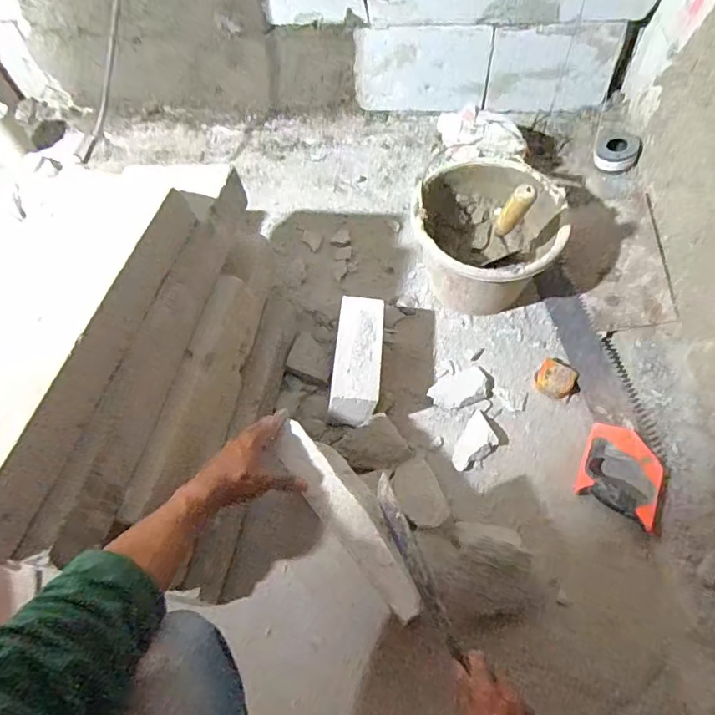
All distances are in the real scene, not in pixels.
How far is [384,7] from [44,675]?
4.029 feet

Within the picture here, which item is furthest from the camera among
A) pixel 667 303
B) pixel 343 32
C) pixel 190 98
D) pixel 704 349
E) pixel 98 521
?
pixel 190 98

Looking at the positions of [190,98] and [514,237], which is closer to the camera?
[514,237]

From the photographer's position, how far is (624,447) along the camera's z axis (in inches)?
30.53

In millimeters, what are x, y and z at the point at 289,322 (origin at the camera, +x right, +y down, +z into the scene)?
(-130, -66, 949)

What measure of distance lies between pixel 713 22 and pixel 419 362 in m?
0.735

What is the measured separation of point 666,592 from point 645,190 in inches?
29.57

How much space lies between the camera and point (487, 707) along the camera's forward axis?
0.463 meters

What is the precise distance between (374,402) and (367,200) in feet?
1.835

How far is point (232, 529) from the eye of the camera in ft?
2.393

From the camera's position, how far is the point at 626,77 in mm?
1134

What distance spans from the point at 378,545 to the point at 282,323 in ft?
1.556

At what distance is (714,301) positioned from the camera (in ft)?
2.514

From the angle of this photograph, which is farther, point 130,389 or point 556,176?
point 556,176

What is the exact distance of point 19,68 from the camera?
1.243m

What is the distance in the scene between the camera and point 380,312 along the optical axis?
34.03 inches

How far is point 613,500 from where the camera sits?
75.7 centimetres

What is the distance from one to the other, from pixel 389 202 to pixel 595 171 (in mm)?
457

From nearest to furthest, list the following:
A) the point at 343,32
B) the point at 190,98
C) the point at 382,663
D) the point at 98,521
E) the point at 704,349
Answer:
1. the point at 98,521
2. the point at 382,663
3. the point at 704,349
4. the point at 343,32
5. the point at 190,98

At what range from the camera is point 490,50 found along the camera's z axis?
1.110 meters

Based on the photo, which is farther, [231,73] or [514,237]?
[231,73]

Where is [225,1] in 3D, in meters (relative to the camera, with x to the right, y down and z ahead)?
(-0.290, -0.781, 1.087)

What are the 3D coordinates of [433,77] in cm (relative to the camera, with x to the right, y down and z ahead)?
(17.9, -66.5, 117.6)
